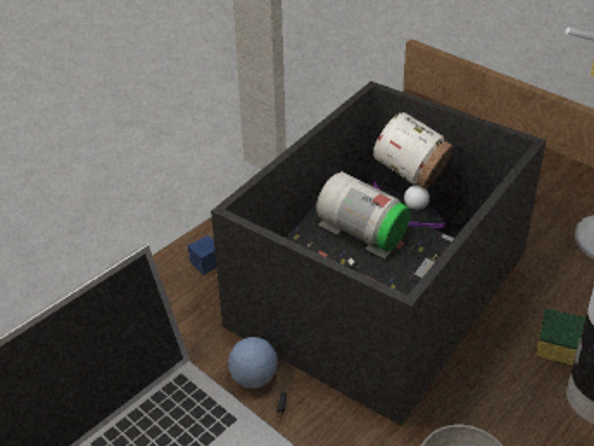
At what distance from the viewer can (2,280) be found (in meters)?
2.339

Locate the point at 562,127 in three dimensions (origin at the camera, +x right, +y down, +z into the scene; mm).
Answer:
(489, -176, 1512)

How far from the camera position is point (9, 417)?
99.7 cm

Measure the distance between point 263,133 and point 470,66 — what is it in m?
1.101

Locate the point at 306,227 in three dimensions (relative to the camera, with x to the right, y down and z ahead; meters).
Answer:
(0.014, 0.006, 1.227)

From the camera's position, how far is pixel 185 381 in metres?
1.144

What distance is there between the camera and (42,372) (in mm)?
1015

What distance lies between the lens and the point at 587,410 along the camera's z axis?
1.088 meters

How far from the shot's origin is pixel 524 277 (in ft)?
4.262

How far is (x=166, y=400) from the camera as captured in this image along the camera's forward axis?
1.121 m

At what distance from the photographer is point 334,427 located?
1.099 m

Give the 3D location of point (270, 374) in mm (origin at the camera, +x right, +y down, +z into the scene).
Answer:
(-35, 199, 1120)

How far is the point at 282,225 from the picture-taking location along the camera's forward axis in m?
1.243

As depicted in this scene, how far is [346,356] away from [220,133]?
73.84 inches
